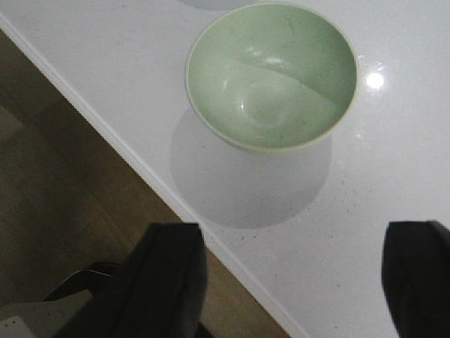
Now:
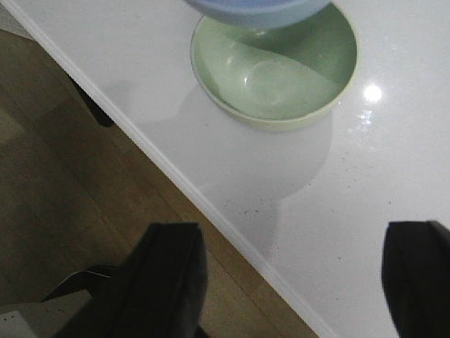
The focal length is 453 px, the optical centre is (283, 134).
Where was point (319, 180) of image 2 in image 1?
[318, 204]
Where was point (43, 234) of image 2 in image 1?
[44, 231]
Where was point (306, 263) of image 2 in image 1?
[304, 292]
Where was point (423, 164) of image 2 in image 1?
[424, 187]
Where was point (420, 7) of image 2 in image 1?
[422, 20]
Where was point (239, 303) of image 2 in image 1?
[240, 299]
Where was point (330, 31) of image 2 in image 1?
[329, 51]
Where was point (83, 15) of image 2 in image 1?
[76, 29]
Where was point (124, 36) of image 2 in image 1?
[117, 52]
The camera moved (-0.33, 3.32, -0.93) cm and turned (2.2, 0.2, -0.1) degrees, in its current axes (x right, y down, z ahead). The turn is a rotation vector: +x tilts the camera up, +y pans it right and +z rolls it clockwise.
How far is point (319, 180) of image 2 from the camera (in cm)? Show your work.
Match in image 1: (318, 204)
Lens distortion: small
Without the rotation = (318, 204) rotated by (-2.2, -0.2, 0.1) degrees = (317, 222)
Disparity in y = 222 - 180 = 42 px
Pixels from centre = 222 - 134 = 88 px
Depth = (focal length * move down - pixels from centre * move ahead) / disparity = (453 * 3.32 - 88 * (-0.93)) / 42 = (1503.96 - (-81.84)) / 42 = 1585.8 / 42 = 37.8 cm
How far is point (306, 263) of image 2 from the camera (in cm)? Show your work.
Match in image 1: (304, 292)
Lens distortion: small
Without the rotation = (304, 292) rotated by (-2.2, -0.2, 0.1) degrees = (302, 312)
Disparity in y = 312 - 263 = 49 px
Pixels from centre = 312 - 134 = 178 px
Depth = (focal length * move down - pixels from centre * move ahead) / disparity = (453 * 3.32 - 178 * (-0.93)) / 49 = (1503.96 - (-165.54)) / 49 = 1669.5 / 49 = 34.1 cm
